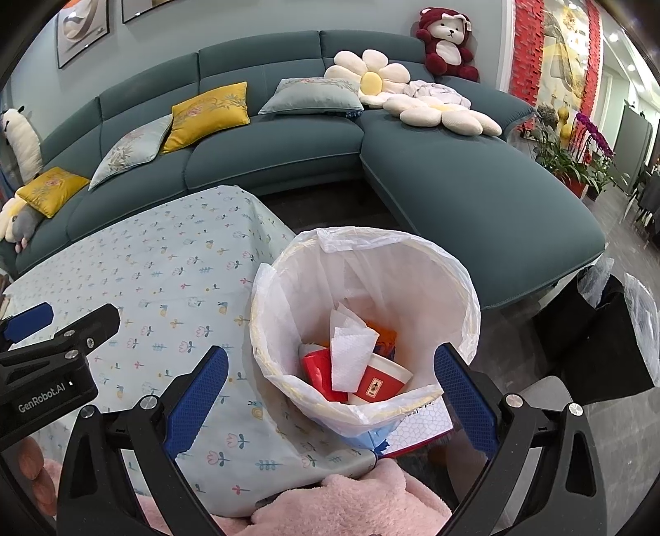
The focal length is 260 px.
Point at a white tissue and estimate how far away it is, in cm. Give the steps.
Location: (351, 339)
Edges: (331, 348), (373, 348)
Span in the image = 373 − 331 = 42 px
True span ≈ 6.0 cm
Depth = focal length × true span ÷ span in the image = 260 × 6.0 ÷ 42 = 37.1 cm
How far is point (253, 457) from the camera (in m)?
0.187
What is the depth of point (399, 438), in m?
0.389
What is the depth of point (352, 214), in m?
1.144
